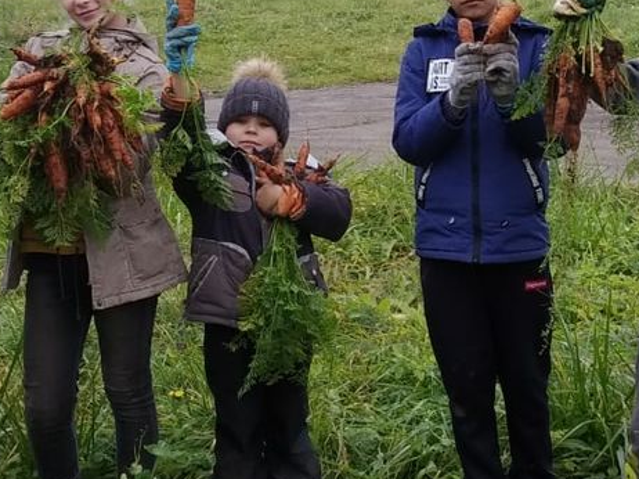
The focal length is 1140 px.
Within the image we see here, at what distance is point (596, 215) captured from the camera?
20.5 ft

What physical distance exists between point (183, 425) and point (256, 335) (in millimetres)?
950

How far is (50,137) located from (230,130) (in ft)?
2.04

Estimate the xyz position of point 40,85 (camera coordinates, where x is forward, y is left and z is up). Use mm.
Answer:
(3159, 754, 422)

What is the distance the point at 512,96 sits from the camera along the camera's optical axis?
3.10 m

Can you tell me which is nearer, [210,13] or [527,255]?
[527,255]

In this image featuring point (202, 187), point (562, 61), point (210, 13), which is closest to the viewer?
point (562, 61)

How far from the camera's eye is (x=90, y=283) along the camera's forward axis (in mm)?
3494

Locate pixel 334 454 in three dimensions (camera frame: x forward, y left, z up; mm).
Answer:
(4112, -56, -761)

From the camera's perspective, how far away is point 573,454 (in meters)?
3.87

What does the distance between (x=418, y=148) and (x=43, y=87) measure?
105 centimetres

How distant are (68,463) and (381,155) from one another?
17.0ft

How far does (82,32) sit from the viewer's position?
326 centimetres

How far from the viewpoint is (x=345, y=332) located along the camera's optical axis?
5149 millimetres

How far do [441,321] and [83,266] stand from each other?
1099 millimetres

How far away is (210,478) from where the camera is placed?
387 centimetres

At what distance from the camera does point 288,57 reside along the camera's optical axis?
45.5 feet

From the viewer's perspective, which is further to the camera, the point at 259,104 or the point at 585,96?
the point at 259,104

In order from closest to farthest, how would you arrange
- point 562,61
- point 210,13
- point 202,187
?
1. point 562,61
2. point 202,187
3. point 210,13

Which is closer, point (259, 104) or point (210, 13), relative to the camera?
point (259, 104)

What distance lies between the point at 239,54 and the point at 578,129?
11.1m

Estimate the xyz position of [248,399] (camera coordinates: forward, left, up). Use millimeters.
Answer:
(3645, 219, -498)

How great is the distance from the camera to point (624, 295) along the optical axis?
532 cm
